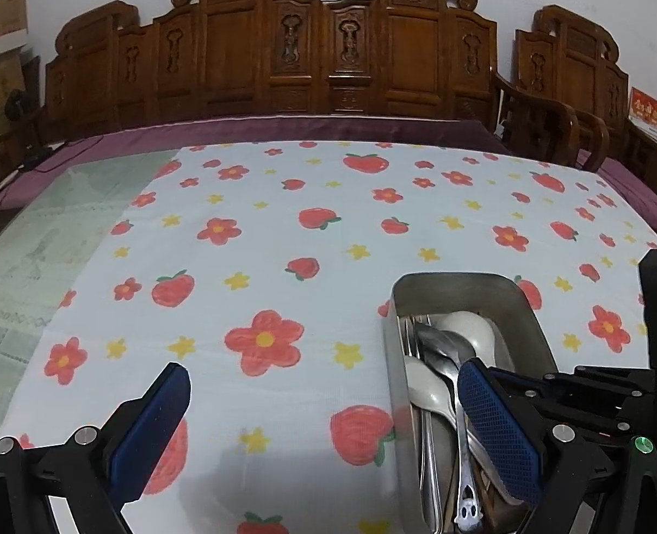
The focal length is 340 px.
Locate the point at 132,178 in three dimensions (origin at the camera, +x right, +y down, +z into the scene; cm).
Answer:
(-37.1, -16.9, 54.1)

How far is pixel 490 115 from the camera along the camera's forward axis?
112.0cm

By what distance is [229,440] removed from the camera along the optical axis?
21.4cm

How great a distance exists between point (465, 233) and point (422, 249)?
0.255 ft

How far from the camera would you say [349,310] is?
31.3 centimetres

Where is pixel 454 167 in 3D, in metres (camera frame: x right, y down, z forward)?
(0.231, -0.183, 0.566)

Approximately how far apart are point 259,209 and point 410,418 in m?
0.344

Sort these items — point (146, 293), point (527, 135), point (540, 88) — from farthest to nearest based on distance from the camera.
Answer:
point (540, 88)
point (527, 135)
point (146, 293)

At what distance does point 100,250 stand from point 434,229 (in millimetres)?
449

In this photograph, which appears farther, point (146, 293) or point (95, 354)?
point (146, 293)

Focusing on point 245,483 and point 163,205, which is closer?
point 245,483

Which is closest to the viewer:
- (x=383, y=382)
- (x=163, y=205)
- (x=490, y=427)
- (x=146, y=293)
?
(x=490, y=427)

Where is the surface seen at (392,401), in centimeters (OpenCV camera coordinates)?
(4.8, 10.1, 23.4)

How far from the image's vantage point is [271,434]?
221 mm

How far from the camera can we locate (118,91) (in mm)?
1111

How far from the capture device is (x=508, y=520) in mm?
157

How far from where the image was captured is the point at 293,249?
0.380 m

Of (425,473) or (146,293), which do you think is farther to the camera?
(146,293)

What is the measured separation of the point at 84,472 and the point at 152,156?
0.719 m

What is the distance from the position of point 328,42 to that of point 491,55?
65.4 centimetres

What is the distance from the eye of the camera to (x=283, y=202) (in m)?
0.458

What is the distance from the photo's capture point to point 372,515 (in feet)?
0.574

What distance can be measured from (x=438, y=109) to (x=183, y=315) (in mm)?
1210
